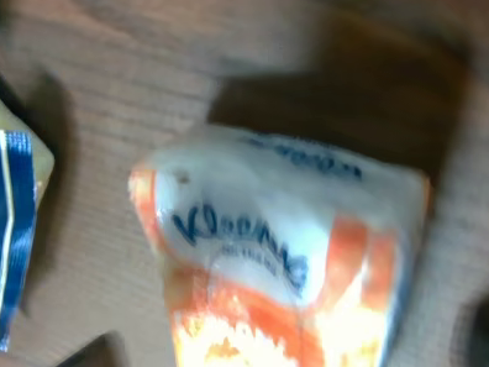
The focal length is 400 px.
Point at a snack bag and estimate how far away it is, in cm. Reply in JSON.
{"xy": [280, 219], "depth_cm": 7.0}
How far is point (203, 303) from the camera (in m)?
0.084
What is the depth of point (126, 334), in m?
0.160
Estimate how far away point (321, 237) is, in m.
0.068
